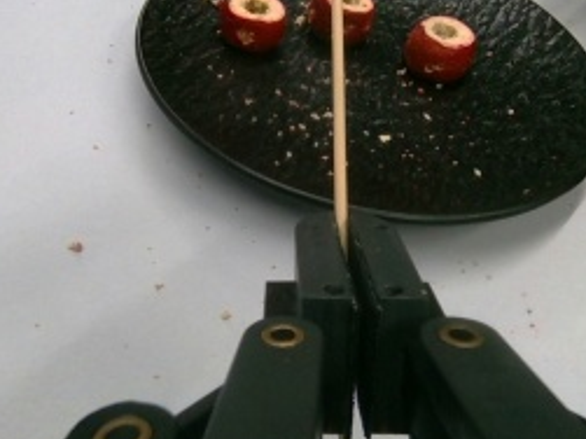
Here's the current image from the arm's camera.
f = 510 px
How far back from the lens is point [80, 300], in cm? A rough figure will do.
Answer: About 16 cm.
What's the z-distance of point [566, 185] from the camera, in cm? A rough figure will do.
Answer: About 18 cm.
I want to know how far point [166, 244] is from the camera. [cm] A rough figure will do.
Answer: About 17 cm.
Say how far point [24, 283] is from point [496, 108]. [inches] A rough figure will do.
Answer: About 8 in.
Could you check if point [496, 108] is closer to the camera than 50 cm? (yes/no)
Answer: Yes.
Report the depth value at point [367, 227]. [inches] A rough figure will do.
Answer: About 4 in.
